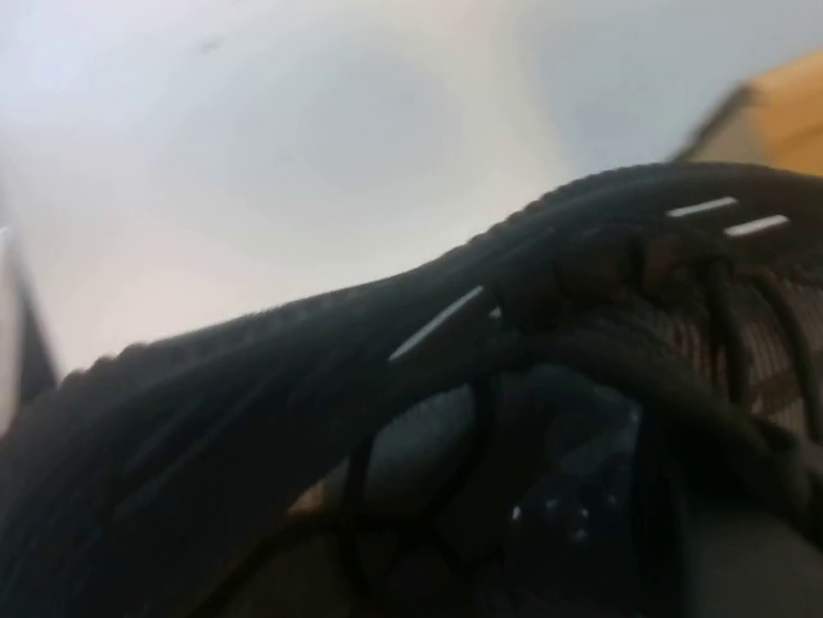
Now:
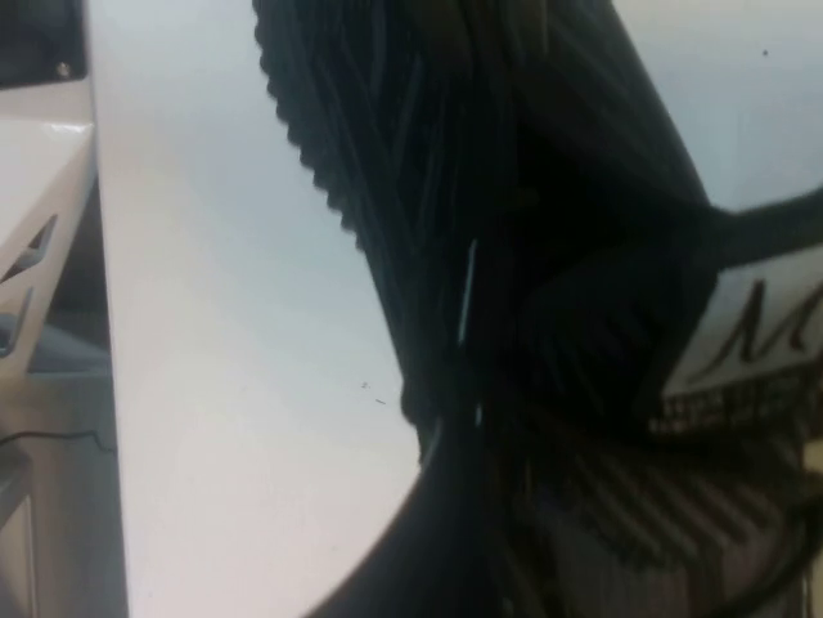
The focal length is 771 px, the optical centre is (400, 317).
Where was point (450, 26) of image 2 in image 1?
moved
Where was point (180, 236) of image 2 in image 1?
[102, 326]
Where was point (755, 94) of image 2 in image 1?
[593, 22]
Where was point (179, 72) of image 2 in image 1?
[48, 169]
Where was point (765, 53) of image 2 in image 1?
out of view
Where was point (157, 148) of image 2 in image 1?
[51, 250]
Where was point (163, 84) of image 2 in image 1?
[36, 185]
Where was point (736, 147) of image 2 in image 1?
[590, 78]
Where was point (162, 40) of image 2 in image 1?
[21, 143]
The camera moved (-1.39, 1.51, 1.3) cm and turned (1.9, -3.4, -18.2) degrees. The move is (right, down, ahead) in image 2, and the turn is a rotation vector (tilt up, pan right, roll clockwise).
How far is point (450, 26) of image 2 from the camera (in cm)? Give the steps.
Match in image 1: it moved, so can't triangulate
Depth ≈ 13.2 cm
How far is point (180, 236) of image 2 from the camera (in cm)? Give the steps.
Match in image 1: (102, 326)
Lens distortion: small
With the camera's turn undone = (102, 326) rotated by (-1.9, 3.4, 18.2) degrees = (161, 266)
Shift in y = 266 - 236 = 30 px
Pixels from centre = 266 - 317 = -51 px
Depth = (focal length * move down - pixels from centre * move ahead) / shift = (771 * 1.51 - (-51) * 1.3) / 30 = (1164.21 - (-66.3)) / 30 = 1230.51 / 30 = 41.0 cm
